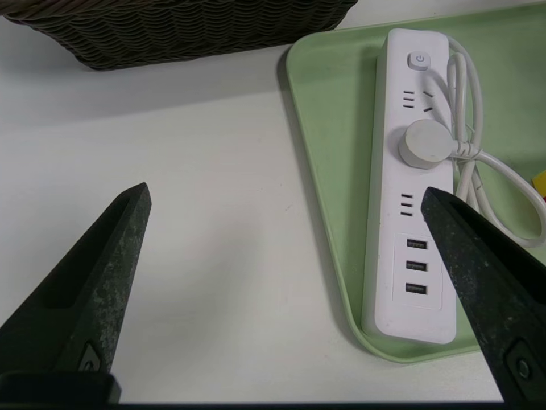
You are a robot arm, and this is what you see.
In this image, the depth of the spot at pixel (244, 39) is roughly 12.2 in.
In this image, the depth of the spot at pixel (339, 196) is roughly 10.9 in.
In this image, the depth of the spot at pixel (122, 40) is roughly 10.8 in.
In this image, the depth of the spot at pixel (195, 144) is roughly 11.6 in.
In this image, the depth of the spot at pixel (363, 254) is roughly 10.3 in.
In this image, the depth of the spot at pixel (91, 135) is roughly 11.6 in.
